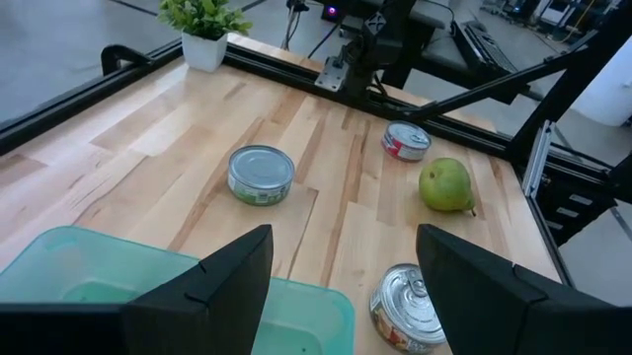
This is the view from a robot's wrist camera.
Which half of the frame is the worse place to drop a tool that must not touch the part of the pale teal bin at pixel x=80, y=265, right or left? Left
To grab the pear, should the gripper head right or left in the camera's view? Right
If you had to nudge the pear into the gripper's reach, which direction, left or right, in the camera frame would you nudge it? Left
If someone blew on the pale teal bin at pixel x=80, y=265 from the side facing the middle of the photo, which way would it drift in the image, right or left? Left
